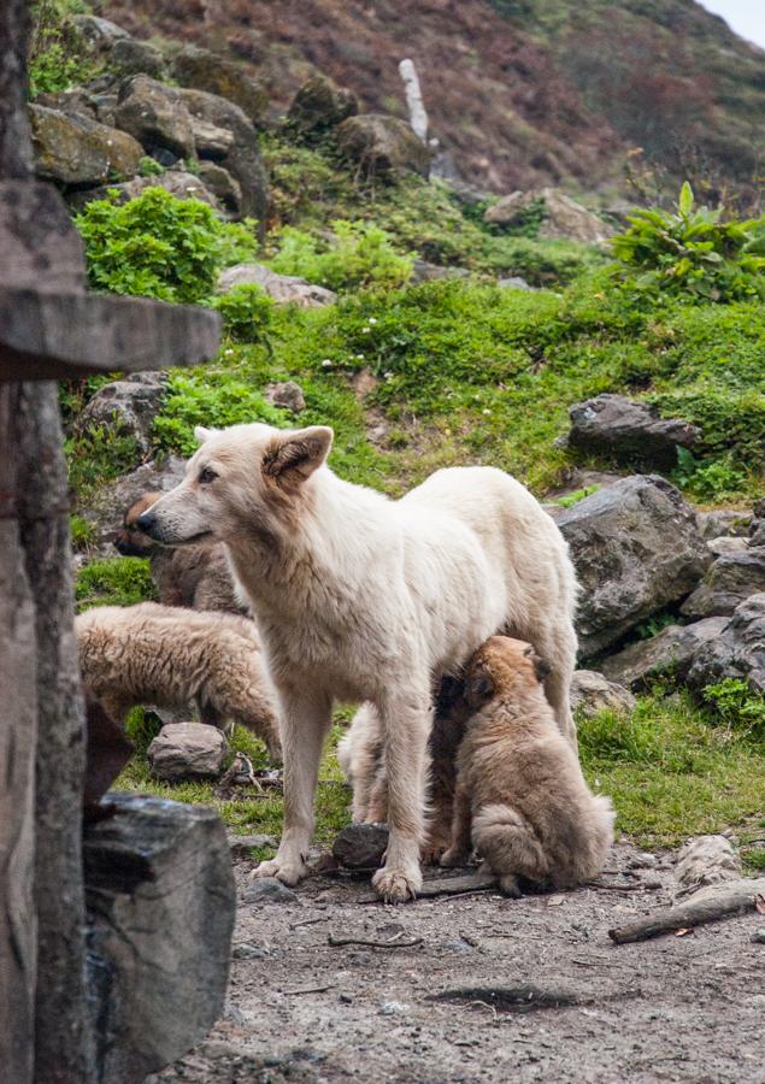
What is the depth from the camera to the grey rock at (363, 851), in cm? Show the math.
Edge pixels: (331, 848), (386, 848)
Real size across the line of sight ≈ 27.6 cm
Size in the image = 386 − 331 = 55 px
Focal length ≈ 1280 px
Distance from the camera = focal length × real size ÷ size in the image = 1280 × 27.6 ÷ 55 = 642.3 cm
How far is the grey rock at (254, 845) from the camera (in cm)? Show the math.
Edge pixels: (229, 845), (276, 845)
Real size across the line of sight ≈ 24.8 cm
Size in the image = 276 − 229 = 47 px
Distance from the camera = focal length × real size ÷ size in the image = 1280 × 24.8 ÷ 47 = 675.4 cm
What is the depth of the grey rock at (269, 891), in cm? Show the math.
Edge pixels: (241, 893), (295, 893)
Real size across the line of sight ≈ 25.2 cm
Size in the image = 295 − 241 = 54 px
Distance from the camera = focal length × real size ÷ size in the image = 1280 × 25.2 ÷ 54 = 597.3 cm
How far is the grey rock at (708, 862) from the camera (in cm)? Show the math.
Edge pixels: (675, 862), (741, 862)
Real size across the line of sight ≈ 31.6 cm
Size in the image = 741 − 675 = 66 px
Distance from the camera = focal length × real size ÷ size in the image = 1280 × 31.6 ÷ 66 = 612.8 cm
